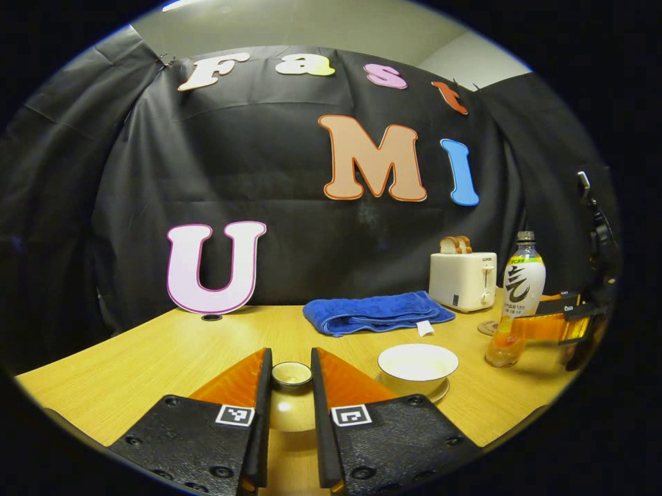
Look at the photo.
Question: From this vantage point, how far off is the spot at pixel (343, 137)?
A. 40.6 cm
B. 62.5 cm
Answer: B.

Question: As seen in the photo, which lies farther from the camera: the spot at pixel (258, 371) or the spot at pixel (462, 245)?
A. the spot at pixel (258, 371)
B. the spot at pixel (462, 245)
Answer: B.

Question: Give me the depth of the spot at pixel (269, 224).
A. 144.0 cm
B. 314.3 cm
C. 66.0 cm
D. 30.3 cm
Answer: C.

Question: Can you tell me whether the spot at pixel (358, 400) or the spot at pixel (361, 347) is closer to the camera?
A. the spot at pixel (358, 400)
B. the spot at pixel (361, 347)
Answer: A.

Question: Taking depth into account, what's the distance between the spot at pixel (317, 392) and the spot at pixel (462, 245)?
A. 408.5 cm
B. 125.3 cm
C. 226.3 cm
D. 69.4 cm
Answer: D.

Question: Tell me if the spot at pixel (317, 392) is nearer to the camera than 3 cm.
A. No
B. Yes
Answer: A.

Question: Please determine how far apart the spot at pixel (343, 137) and the spot at pixel (358, 400) are.
A. 42.4 cm
B. 72.6 cm
Answer: B.

